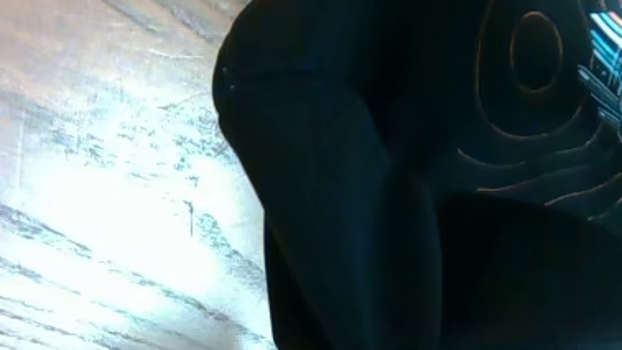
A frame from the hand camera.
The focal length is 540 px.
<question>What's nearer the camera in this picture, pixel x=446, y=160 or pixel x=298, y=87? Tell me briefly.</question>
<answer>Pixel x=298, y=87 is in front.</answer>
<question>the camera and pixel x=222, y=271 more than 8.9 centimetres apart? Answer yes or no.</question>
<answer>yes</answer>
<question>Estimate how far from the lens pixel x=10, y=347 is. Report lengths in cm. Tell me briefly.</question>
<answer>Somewhere near 19.6 centimetres.</answer>
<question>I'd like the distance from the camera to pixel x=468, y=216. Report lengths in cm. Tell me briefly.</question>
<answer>Pixel x=468, y=216 sits about 19.1 centimetres away.</answer>
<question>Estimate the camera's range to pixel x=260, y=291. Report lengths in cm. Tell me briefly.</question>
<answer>Roughly 19.7 centimetres.</answer>
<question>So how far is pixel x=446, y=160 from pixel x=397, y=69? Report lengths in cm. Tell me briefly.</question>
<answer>I get 3.6 centimetres.</answer>
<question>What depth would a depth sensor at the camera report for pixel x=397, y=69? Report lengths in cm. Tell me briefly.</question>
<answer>I'd estimate 17.6 centimetres.</answer>
